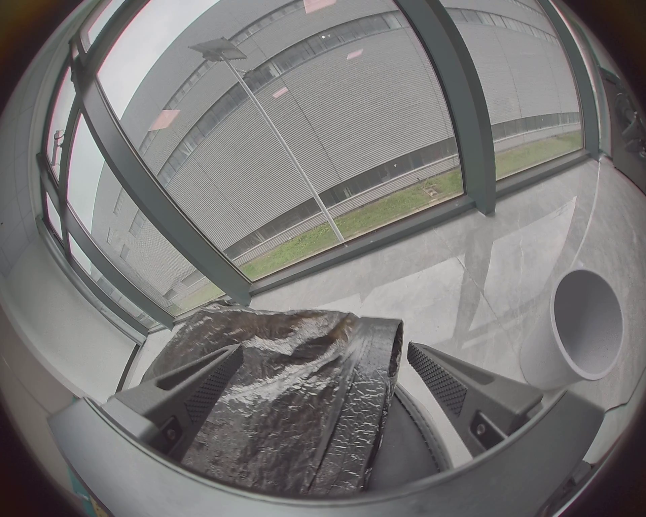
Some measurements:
The actual distance between point (280,122) and point (315,299) is close to 746 millimetres.
Between point (211,197) and point (425,330), the one that comes first in depth is point (425,330).
From the lens, point (280,122) is about 532 millimetres away.
